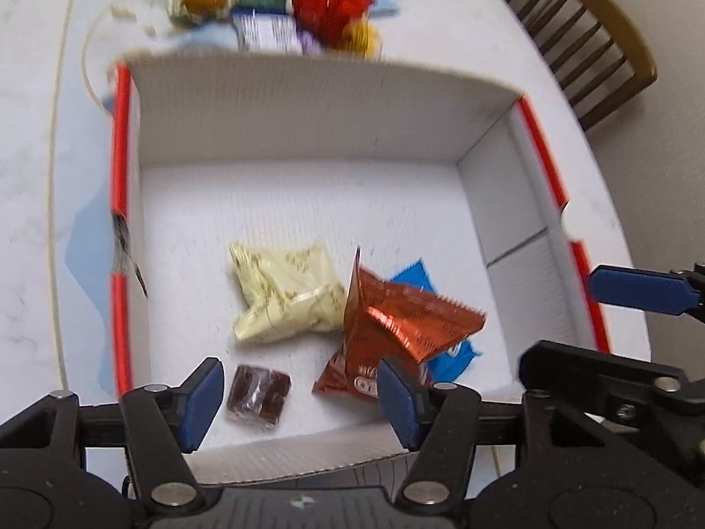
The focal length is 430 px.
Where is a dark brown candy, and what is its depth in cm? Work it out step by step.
Location: (259, 390)
Edges: (250, 422), (266, 368)
Span in the image = √((266 − 250)² + (422 − 368)²) = 56 px
Real span ≈ 3.4 cm
Distance from the camera = focal length × real span / span in the image = 430 × 3.4 / 56 = 26.1 cm
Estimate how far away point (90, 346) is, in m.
0.254
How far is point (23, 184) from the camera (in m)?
0.274
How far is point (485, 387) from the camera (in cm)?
31.0
